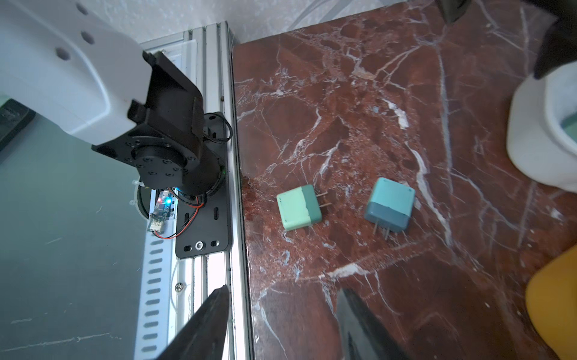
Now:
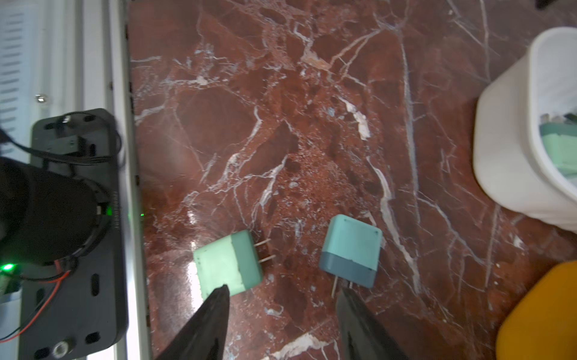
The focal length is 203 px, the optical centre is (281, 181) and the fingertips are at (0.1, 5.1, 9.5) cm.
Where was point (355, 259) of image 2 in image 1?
[392, 207]
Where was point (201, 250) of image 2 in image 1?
[281, 194]
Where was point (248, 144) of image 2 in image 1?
[311, 133]
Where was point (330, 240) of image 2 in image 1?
[372, 193]
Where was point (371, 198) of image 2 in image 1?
[408, 172]
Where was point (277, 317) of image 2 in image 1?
[331, 249]
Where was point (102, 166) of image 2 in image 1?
[220, 145]
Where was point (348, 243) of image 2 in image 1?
[387, 196]
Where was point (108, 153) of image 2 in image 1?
[223, 137]
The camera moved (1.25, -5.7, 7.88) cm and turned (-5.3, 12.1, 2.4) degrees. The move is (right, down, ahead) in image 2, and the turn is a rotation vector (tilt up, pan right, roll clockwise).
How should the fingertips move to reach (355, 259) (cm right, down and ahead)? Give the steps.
Same point in image 1: (392, 207)
Lens distortion: small
Without the rotation = (392, 207) rotated by (5.3, -12.1, -2.4) degrees = (341, 183)
Shift in y = 183 − 259 = -76 px
Pixels from centre = 183 − 181 = 2 px
Depth = (focal length × move down − pixels from centre × move ahead) / shift = (203 × (-5.7) − 2 × 7.88) / (-76) = (-1157.1 − 15.76) / (-76) = -1172.86 / (-76) = 15.4 cm
Right of the camera ≈ 5.7 cm
Down from the camera ≈ 5.6 cm
Offset = (right, down, depth) − fingertips = (5.7, 5.6, 15.4) − (0.1, 5.1, 9.5) = (5.6, 0.5, 5.9) cm
If I closed now, would that point be between the fingertips? no
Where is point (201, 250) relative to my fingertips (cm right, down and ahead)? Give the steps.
Same point in image 1: (281, 194)
Lens distortion: small
Without the rotation = (281, 194) rotated by (5.3, -12.1, -2.4) degrees = (238, 176)
Shift in y = 176 − 250 = -74 px
Pixels from centre = 176 − 181 = -5 px
Depth = (focal length × move down − pixels from centre × move ahead) / shift = (203 × (-5.7) − (-5) × 7.88) / (-74) = (-1157.1 − (-39.4)) / (-74) = -1117.7 / (-74) = 15.1 cm
Right of the camera ≈ -6.0 cm
Down from the camera ≈ 4.8 cm
Offset = (right, down, depth) − fingertips = (-6.0, 4.8, 15.1) − (0.1, 5.1, 9.5) = (-6.1, -0.3, 5.6) cm
If I closed now, would that point be between the fingertips? no
